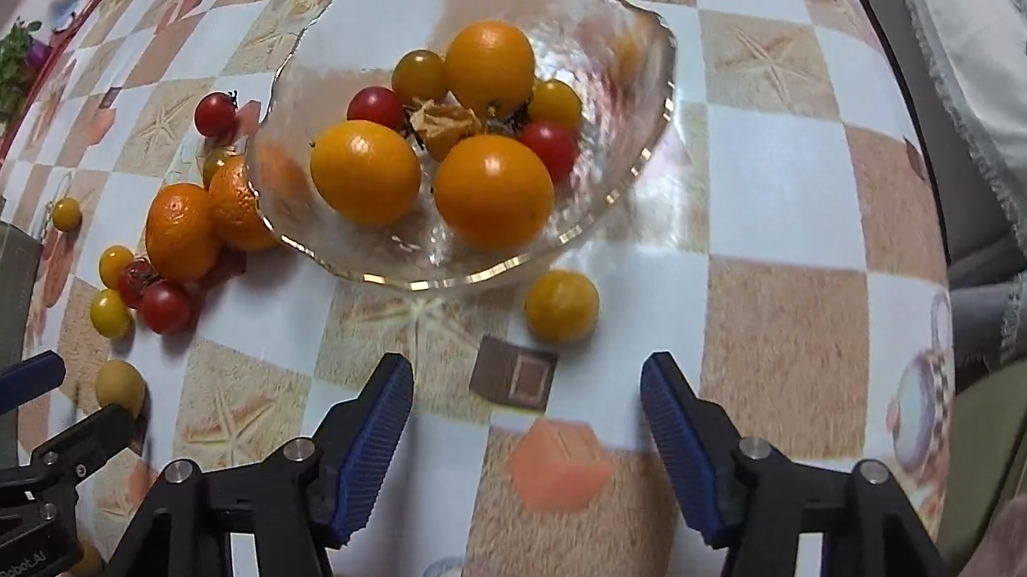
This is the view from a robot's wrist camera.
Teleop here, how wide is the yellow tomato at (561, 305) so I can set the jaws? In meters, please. 0.022m
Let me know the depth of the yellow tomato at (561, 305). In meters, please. 0.122m
